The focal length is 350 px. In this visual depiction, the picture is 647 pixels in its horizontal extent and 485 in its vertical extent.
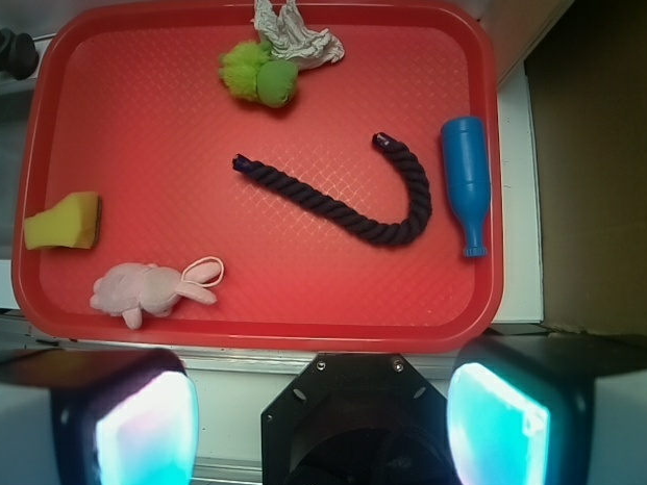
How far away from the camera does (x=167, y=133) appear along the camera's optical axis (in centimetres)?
30.1

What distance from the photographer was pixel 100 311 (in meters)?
0.283

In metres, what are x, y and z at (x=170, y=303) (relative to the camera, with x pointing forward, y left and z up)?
(0.260, 0.119, -0.047)

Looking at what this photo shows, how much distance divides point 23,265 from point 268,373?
0.237 metres

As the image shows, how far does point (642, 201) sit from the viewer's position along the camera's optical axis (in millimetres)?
197

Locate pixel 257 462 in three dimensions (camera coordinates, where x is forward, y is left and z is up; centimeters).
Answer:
(27.1, 5.4, -18.1)

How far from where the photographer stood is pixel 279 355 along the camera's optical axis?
0.281 meters

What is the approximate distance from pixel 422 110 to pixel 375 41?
0.262 feet

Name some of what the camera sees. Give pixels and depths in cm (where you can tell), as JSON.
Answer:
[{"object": "dark blue rope", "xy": [342, 213]}, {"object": "red tray", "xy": [306, 304], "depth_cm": 28.6}, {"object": "pink plush bunny", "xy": [150, 286], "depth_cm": 25.8}, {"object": "green sponge", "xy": [64, 222], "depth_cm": 26.4}, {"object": "round green plush toy", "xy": [258, 75], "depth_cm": 27.5}, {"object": "blue bottle", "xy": [465, 178], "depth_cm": 27.3}]

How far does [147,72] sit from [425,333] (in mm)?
342

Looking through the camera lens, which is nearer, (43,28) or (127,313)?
(127,313)

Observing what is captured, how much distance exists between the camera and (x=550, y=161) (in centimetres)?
28.4

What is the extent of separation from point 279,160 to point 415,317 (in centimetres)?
17.6

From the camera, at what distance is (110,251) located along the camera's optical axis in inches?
11.41

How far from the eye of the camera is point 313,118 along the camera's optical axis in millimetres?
303

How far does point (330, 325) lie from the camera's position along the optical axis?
0.284 meters
